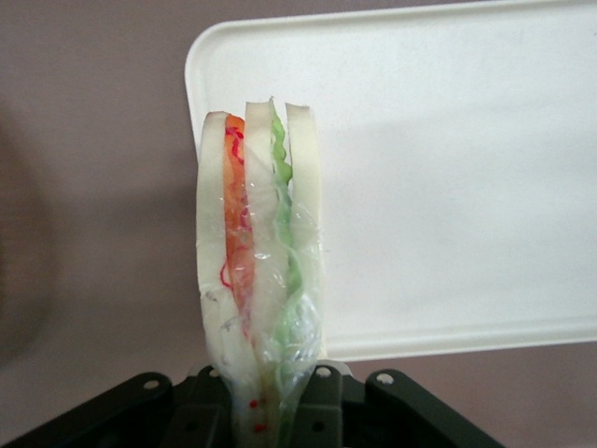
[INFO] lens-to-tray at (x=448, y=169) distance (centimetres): 28.3
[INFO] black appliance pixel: not in frame
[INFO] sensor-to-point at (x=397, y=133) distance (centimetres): 27.4
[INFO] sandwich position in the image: (x=259, y=272)
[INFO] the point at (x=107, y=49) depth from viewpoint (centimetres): 25.6
